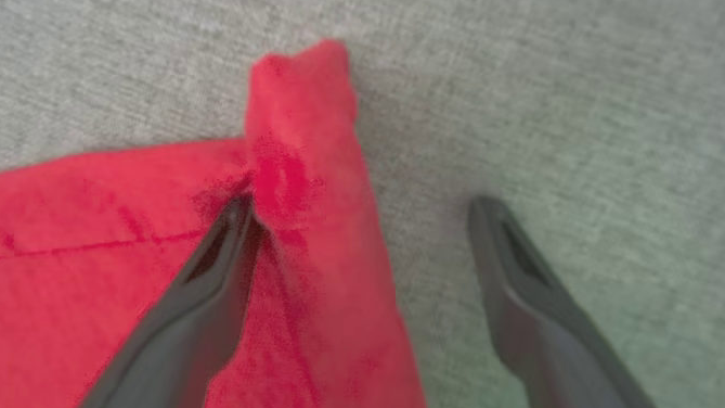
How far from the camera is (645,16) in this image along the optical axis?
0.090 metres

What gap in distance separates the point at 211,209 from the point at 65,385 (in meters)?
0.049

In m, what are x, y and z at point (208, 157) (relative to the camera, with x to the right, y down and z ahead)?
(-0.028, -0.009, 0.098)

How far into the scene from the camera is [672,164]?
0.093 m

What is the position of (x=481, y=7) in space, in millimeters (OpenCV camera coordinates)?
(21, -34, 91)

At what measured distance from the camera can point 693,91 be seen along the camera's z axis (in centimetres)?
9.1

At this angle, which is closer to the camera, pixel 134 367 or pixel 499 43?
pixel 134 367

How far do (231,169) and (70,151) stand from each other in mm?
31

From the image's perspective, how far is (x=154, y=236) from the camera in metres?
0.101

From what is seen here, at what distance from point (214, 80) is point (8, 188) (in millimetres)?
47

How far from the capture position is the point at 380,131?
0.094 m

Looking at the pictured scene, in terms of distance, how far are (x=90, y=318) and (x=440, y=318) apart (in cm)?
6.8

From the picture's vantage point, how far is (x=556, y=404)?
0.227ft

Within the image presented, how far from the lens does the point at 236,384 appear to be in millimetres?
106

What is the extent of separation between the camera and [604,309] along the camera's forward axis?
0.097 metres

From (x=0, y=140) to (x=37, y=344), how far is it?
0.041m

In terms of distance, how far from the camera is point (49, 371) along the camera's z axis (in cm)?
10.7

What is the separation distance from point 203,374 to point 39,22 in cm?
7.1

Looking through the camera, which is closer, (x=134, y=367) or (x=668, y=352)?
(x=134, y=367)

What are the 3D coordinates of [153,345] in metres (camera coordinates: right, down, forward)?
(-0.028, 0.019, 0.072)
